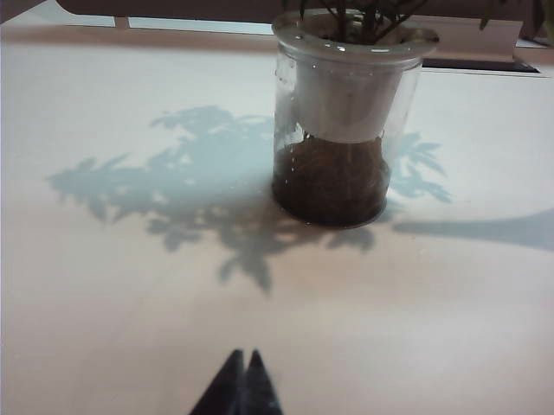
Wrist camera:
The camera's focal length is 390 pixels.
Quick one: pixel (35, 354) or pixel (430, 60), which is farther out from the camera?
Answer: pixel (430, 60)
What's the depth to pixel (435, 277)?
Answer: 11.1 inches
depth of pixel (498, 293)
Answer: 10.8 inches
